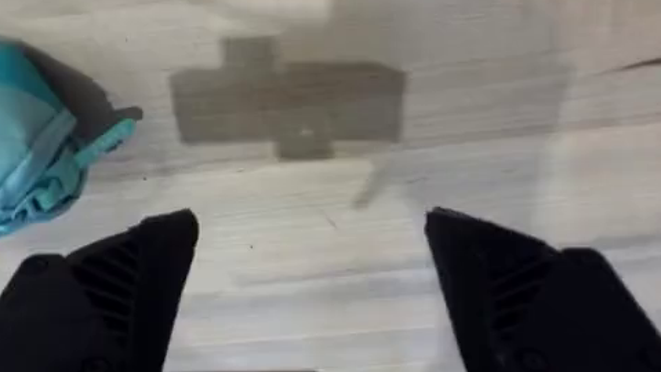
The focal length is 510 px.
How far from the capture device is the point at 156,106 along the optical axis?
0.817 feet

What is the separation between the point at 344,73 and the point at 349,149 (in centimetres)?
4.3

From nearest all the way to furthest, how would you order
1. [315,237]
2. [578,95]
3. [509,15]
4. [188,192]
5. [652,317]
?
1. [509,15]
2. [578,95]
3. [188,192]
4. [315,237]
5. [652,317]

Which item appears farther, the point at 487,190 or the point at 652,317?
the point at 652,317

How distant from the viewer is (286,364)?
37.2 cm

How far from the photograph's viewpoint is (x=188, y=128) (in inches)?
10.11

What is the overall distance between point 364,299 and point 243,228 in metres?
0.097

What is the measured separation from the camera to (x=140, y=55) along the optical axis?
234 mm

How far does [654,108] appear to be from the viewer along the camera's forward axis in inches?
10.25

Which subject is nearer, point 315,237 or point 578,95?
point 578,95

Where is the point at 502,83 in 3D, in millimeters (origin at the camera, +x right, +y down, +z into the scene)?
(83, -50, 249)

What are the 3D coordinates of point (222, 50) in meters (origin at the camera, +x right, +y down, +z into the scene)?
(-0.050, -0.064, 0.234)

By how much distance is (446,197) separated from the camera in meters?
0.288

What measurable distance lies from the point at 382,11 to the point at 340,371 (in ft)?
0.869

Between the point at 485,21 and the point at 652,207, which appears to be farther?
the point at 652,207

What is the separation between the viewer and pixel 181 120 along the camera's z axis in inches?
10.01

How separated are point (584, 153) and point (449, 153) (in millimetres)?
72

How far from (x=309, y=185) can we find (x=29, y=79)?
144mm

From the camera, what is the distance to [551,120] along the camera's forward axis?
26.2 cm

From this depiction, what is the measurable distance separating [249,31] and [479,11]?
10.4 centimetres

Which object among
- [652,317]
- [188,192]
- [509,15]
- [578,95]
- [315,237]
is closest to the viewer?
[509,15]

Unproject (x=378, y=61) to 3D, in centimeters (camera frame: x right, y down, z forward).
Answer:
(2.3, -5.9, 24.0)

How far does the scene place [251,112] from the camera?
253 millimetres
